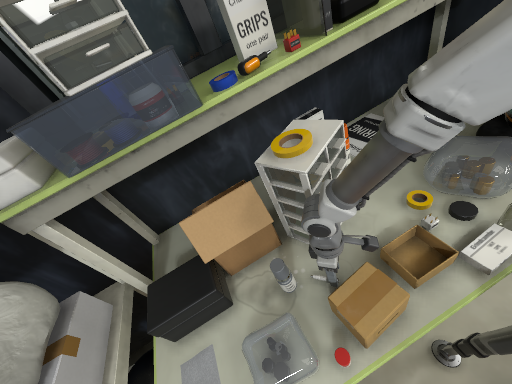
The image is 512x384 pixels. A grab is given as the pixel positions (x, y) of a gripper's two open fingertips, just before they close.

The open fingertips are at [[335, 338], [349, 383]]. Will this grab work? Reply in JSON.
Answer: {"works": true}

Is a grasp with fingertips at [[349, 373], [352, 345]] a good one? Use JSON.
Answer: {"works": false, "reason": "blocked"}

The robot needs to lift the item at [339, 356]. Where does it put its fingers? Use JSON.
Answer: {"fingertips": [[332, 363], [354, 354]]}

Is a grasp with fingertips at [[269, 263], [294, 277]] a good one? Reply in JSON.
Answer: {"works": true}

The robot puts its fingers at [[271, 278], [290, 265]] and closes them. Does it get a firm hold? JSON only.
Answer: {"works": true}

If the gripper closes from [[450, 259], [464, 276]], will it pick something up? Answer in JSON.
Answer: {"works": false, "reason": "finger_hits_object"}

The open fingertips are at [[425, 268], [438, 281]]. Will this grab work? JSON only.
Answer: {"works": true}

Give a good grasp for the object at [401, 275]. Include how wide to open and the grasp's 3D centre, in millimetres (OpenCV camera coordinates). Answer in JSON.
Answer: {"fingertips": [[429, 264], [442, 281]], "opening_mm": 44, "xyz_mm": [420, 188, 493]}

